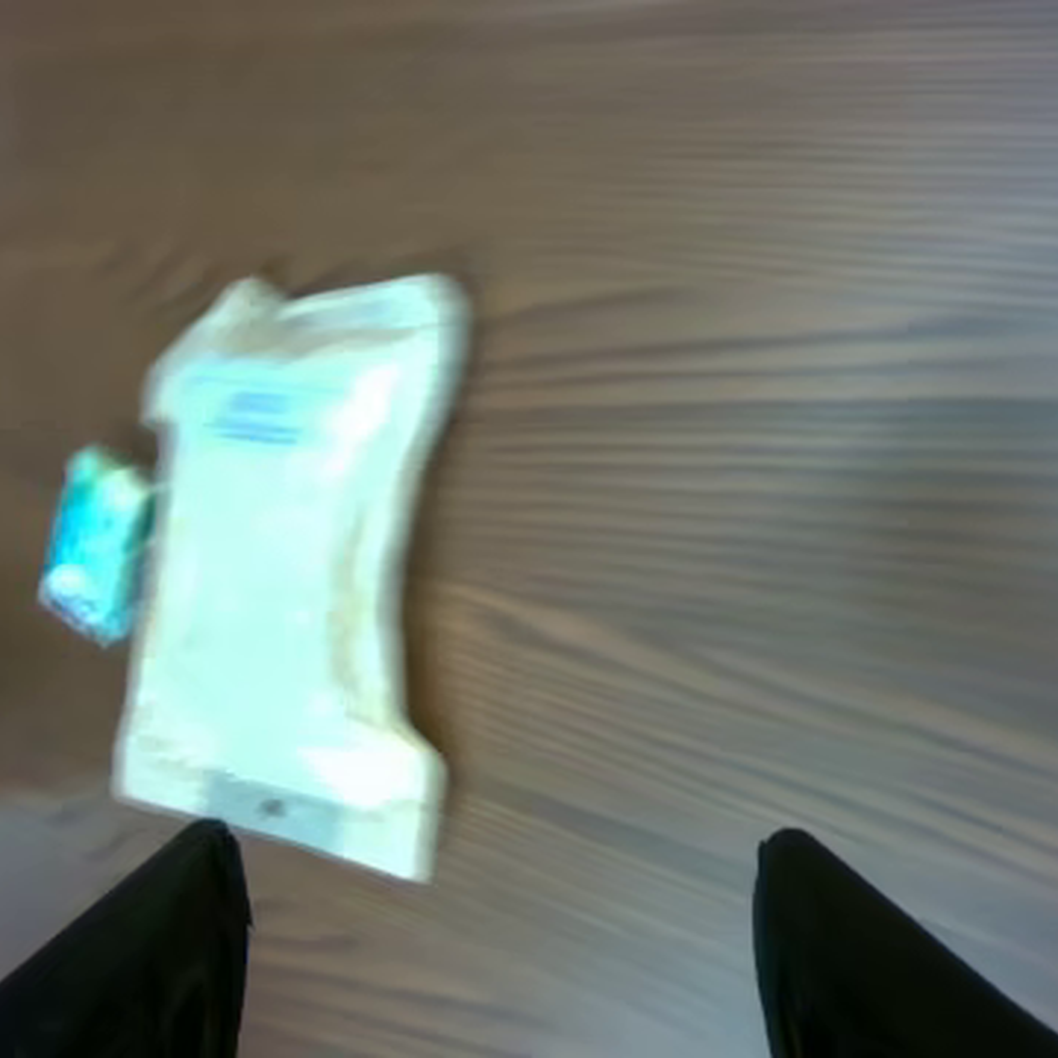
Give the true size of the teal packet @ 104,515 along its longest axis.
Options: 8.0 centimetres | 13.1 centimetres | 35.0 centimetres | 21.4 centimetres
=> 8.0 centimetres
